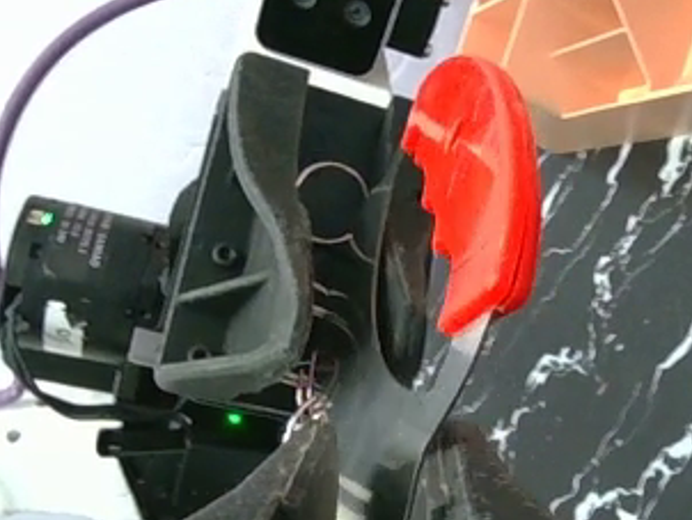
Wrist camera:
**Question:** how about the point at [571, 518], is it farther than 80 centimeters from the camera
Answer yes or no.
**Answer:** no

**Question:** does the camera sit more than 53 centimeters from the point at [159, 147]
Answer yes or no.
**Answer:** yes

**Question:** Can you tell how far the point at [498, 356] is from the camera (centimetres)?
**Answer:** The point at [498, 356] is at a depth of 58.8 centimeters.

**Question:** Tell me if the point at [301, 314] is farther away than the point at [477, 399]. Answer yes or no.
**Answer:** no

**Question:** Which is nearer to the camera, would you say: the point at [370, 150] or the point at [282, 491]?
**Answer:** Comparing how far the point at [370, 150] and the point at [282, 491] are from the camera, the nearer is the point at [282, 491].

